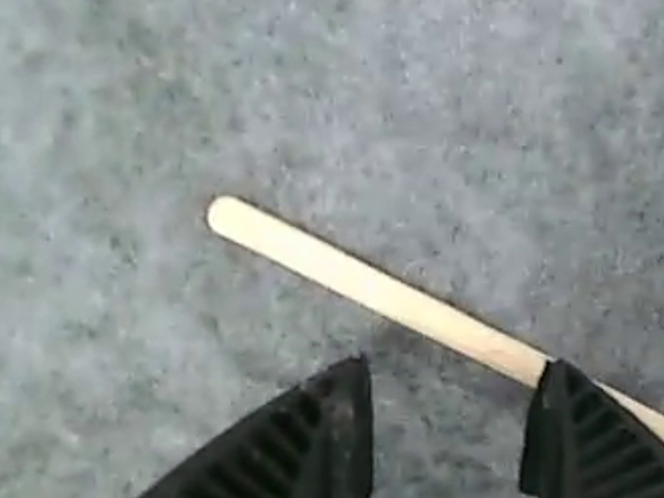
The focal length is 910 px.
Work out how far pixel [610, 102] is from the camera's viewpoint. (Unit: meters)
0.149 meters.
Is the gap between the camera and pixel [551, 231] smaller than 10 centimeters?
No.
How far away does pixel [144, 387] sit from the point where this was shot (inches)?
5.2 inches.
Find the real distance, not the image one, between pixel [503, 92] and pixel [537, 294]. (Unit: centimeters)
3.3 centimeters.
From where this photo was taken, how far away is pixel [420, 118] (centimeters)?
14.2 centimeters.
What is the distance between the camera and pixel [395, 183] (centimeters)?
14.1 centimeters.
